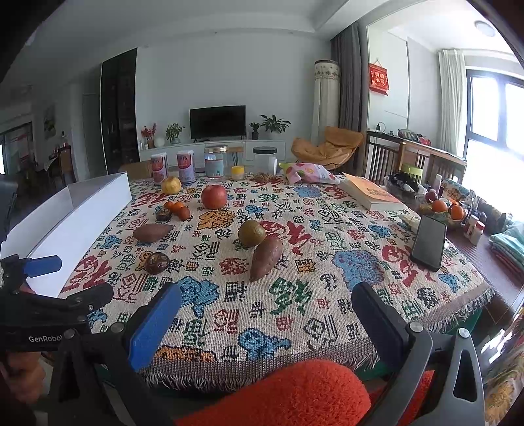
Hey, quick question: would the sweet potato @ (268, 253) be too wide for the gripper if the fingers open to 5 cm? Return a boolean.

false

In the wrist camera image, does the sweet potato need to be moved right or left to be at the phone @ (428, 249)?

right

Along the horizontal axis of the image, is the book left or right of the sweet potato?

right

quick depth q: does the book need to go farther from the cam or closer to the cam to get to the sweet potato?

closer

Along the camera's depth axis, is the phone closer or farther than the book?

closer

